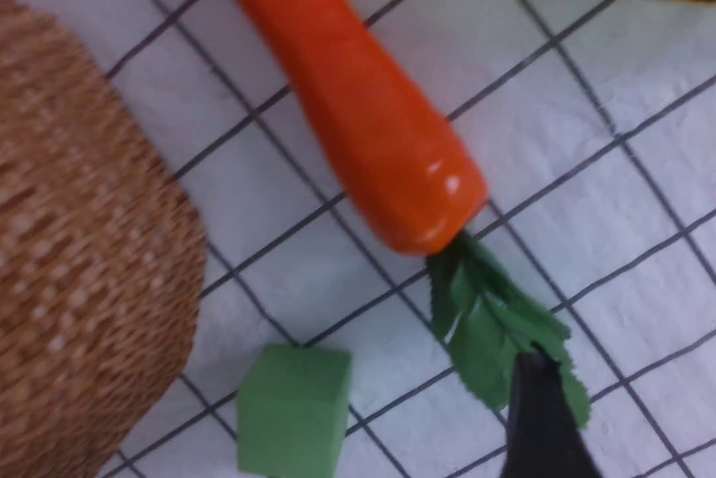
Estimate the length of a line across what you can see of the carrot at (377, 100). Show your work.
True span: about 3.3 cm
Opposite edges: (319, 139), (410, 79)
Span in the image = sqrt((410 - 319)^2 + (139 - 79)^2) = 109 px
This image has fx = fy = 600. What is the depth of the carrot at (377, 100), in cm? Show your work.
Depth = focal length * true span / span in the image = 600 * 3.3 / 109 = 18.2 cm
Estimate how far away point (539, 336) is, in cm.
18.8
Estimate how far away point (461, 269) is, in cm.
19.0
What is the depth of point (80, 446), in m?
0.157
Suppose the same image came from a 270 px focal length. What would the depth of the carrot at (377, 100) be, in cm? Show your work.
Depth = focal length * true span / span in the image = 270 * 3.3 / 109 = 8.2 cm
